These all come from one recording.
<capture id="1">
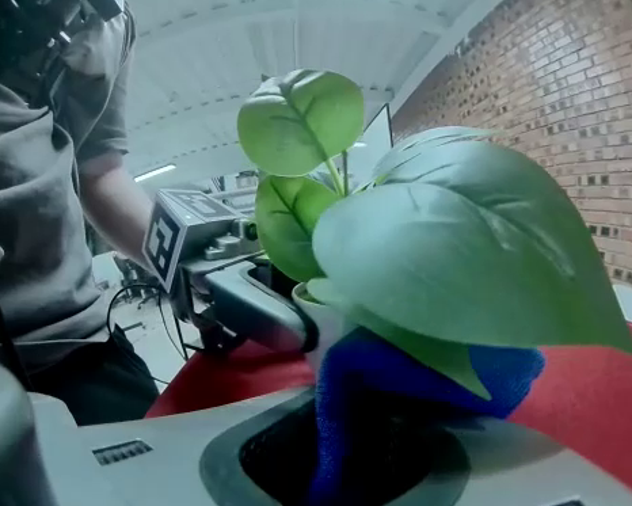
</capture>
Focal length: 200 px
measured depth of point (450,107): 1.7 meters
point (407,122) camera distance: 2.6 meters
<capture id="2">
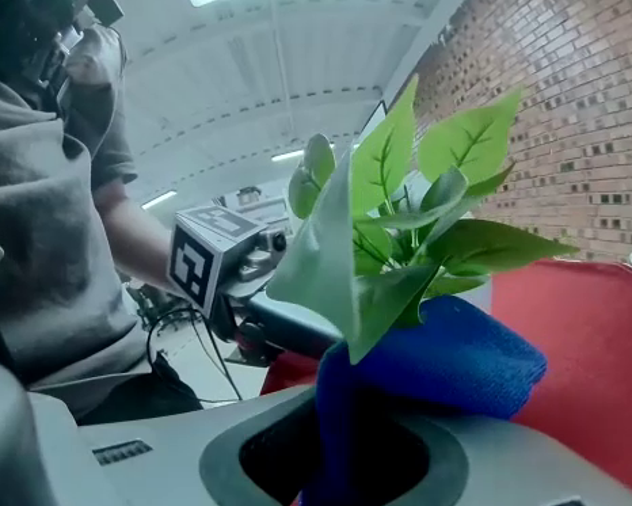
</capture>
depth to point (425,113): 2.0 meters
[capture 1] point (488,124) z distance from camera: 1.2 meters
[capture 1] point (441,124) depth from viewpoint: 1.9 meters
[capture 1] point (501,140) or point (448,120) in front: Point (501,140)
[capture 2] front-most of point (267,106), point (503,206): Point (503,206)
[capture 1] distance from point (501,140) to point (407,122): 1.8 meters
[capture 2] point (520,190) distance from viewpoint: 1.1 meters
